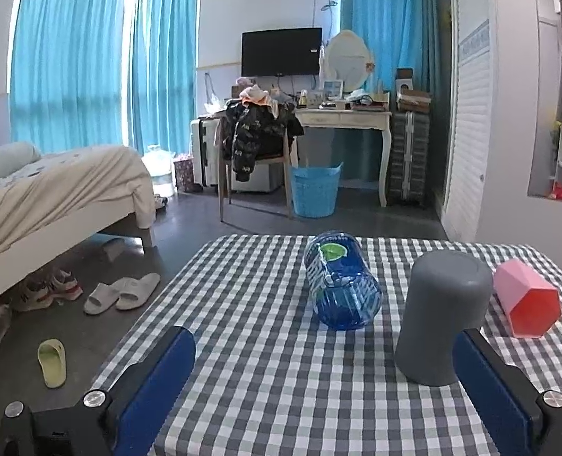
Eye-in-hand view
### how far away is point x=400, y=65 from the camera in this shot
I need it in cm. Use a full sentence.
The estimated depth of point x=400, y=65 from the camera is 231.2cm.

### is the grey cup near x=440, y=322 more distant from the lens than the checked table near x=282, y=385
No

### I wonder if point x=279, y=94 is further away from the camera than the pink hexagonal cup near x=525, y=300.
Yes

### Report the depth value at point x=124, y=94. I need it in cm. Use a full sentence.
The camera is separated from point x=124, y=94 by 318.3cm.

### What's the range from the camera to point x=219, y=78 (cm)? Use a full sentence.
The camera sees point x=219, y=78 at a depth of 286.5cm.

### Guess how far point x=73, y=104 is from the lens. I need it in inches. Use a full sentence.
Looking through the camera, point x=73, y=104 is about 100.6in away.

